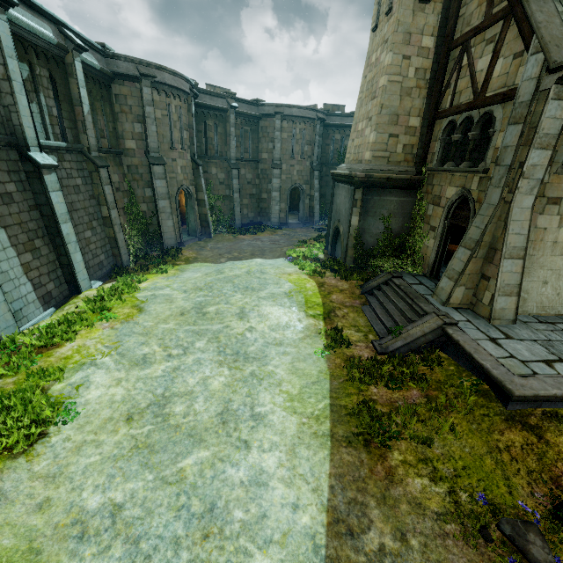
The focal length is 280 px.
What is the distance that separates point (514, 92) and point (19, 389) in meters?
14.8

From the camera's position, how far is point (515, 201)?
8.01m

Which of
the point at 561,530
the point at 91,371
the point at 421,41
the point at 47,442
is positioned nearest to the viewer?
the point at 561,530

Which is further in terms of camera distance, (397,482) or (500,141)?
(500,141)

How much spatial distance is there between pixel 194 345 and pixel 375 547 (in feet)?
20.8

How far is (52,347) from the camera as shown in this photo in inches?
312

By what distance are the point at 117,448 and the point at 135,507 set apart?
1.31m

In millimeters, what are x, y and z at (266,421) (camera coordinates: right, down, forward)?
(-349, 3181, 6383)

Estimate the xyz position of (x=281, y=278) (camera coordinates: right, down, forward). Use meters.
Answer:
(0.02, -0.15, 13.50)

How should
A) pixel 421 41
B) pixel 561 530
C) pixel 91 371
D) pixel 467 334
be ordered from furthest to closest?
pixel 421 41
pixel 467 334
pixel 91 371
pixel 561 530

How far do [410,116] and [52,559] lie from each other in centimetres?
1652

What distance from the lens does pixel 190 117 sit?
19.1 meters

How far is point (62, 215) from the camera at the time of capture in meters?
10.5

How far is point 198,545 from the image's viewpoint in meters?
4.27

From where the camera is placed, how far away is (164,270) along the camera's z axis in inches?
571

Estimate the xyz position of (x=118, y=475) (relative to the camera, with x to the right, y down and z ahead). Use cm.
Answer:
(-299, 356, 516)

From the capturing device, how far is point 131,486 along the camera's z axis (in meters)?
5.00

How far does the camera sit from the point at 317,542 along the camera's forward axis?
4.40 meters

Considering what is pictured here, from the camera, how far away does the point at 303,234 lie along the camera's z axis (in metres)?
24.8

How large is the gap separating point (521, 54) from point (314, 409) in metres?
11.4

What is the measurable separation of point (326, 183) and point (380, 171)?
17420 millimetres

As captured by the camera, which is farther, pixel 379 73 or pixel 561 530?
pixel 379 73

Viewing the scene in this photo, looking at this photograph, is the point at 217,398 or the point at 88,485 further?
the point at 217,398
